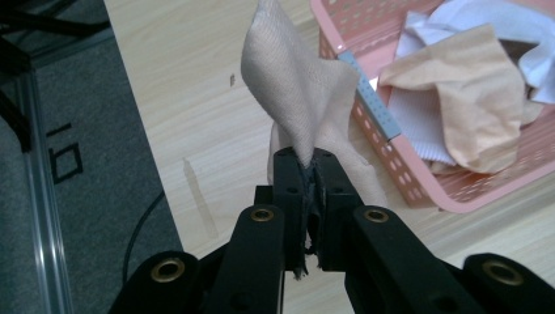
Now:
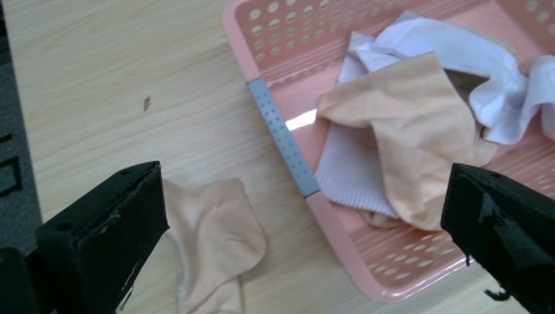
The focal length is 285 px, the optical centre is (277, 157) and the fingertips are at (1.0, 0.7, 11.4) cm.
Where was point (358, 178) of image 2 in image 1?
[418, 135]
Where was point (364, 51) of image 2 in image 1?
[420, 28]
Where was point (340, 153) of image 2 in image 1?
[401, 115]
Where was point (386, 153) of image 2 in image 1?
[447, 109]
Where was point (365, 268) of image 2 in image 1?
[442, 190]
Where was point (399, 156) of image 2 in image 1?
[459, 111]
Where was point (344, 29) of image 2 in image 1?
[400, 9]
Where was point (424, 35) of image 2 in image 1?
[476, 11]
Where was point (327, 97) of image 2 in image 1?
[389, 68]
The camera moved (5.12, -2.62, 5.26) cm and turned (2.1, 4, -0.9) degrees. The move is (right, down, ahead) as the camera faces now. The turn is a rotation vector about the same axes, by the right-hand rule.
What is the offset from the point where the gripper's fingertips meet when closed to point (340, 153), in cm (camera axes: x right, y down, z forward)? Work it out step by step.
Match in image 1: (401, 115)
Lens distortion: small
Without the rotation = (401, 115) rotated by (-2.1, -4, 0.9) degrees = (378, 128)
Disparity in x = 378 − 340 = 38 px
Pixels from centre = 378 − 277 = 101 px
Depth = (focal length × move right − pixels from centre × move ahead) ÷ disparity = (285 × 5.12 − 101 × 5.26) ÷ 38 = (1459.2 − 531.26) ÷ 38 = 927.94 ÷ 38 = 24.4 cm
Right of the camera = (x − centre x) × depth ÷ focal length = (340 − 277) × 24.4 ÷ 285 = 5.4 cm
Down from the camera = (y − centre y) × depth ÷ focal length = (153 − 157) × 24.4 ÷ 285 = -0.3 cm
From the fingertips = (right, down, depth) − fingertips = (5.4, -0.3, 24.4) − (1.0, 0.7, 11.4) = (4.4, -1.0, 13.0) cm
Between the fingers? no
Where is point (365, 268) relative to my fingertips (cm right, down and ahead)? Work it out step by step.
Match in image 1: (442, 190)
Lens distortion: small
Without the rotation = (442, 190) rotated by (-2.1, -4, 0.9) degrees = (417, 202)
Disparity in y = 202 − 268 = -66 px
Pixels from centre = 202 − 157 = 45 px
Depth = (focal length × move down − pixels from centre × move ahead) ÷ disparity = (285 × (-2.62) − 45 × 5.26) ÷ (-66) = (-746.7 − 236.7) ÷ (-66) = -983.4 ÷ (-66) = 14.9 cm
Right of the camera = (x − centre x) × depth ÷ focal length = (365 − 277) × 14.9 ÷ 285 = 4.6 cm
Down from the camera = (y − centre y) × depth ÷ focal length = (268 − 157) × 14.9 ÷ 285 = 5.8 cm
From the fingertips = (right, down, depth) − fingertips = (4.6, 5.8, 14.9) − (1.0, 0.7, 11.4) = (3.6, 5.1, 3.5) cm
Between the fingers? no
